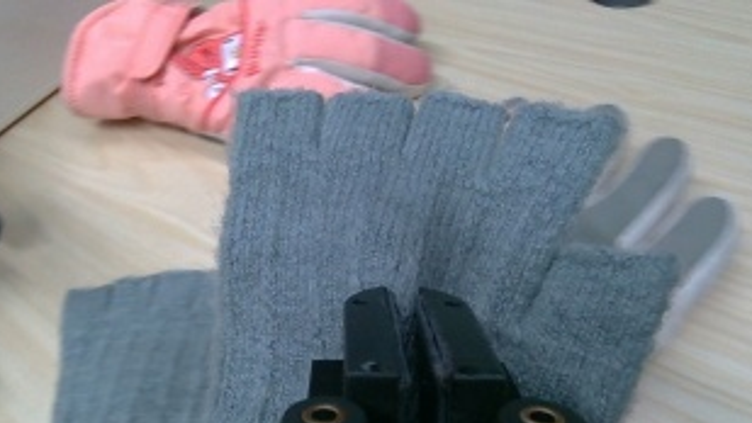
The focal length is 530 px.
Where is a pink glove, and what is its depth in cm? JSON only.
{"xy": [166, 57], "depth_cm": 30.1}
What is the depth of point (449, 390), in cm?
7.1
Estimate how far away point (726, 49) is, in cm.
28.7
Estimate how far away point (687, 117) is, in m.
0.267
